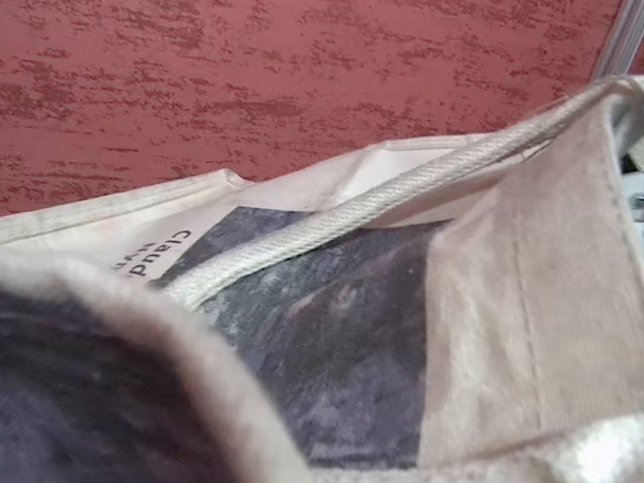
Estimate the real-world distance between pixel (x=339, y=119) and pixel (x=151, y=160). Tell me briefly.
The real-world distance between pixel (x=339, y=119) and pixel (x=151, y=160) is approximately 9.1 in.
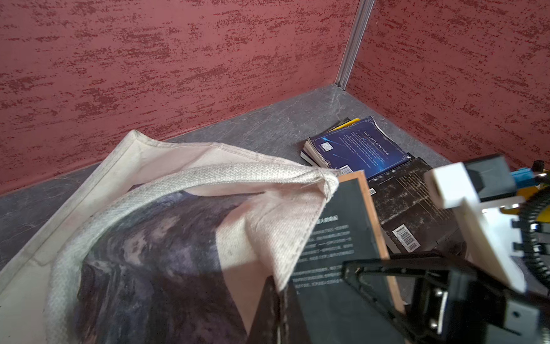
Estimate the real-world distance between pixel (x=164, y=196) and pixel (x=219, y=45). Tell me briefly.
The real-world distance between pixel (x=164, y=196) and pixel (x=219, y=45) is approximately 17.2 in.
